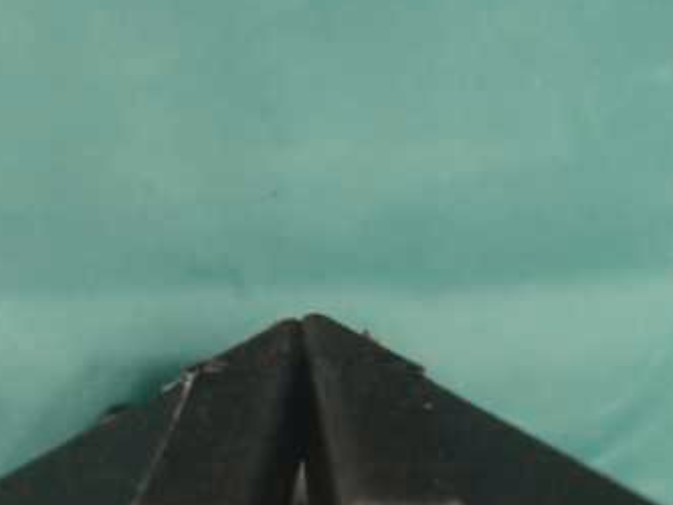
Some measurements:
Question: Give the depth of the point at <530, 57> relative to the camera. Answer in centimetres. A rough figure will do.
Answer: 29 cm

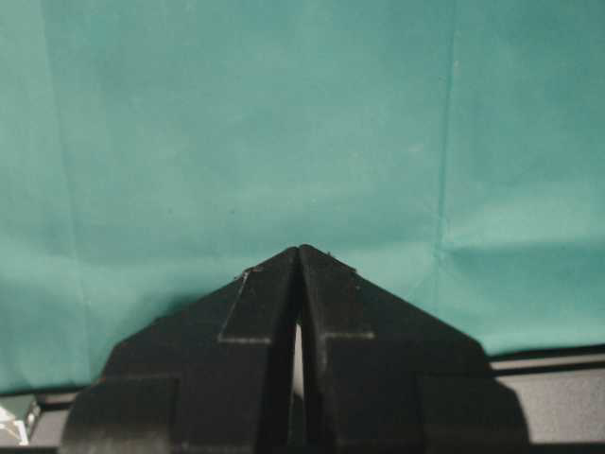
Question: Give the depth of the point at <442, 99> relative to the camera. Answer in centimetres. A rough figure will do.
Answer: 28 cm

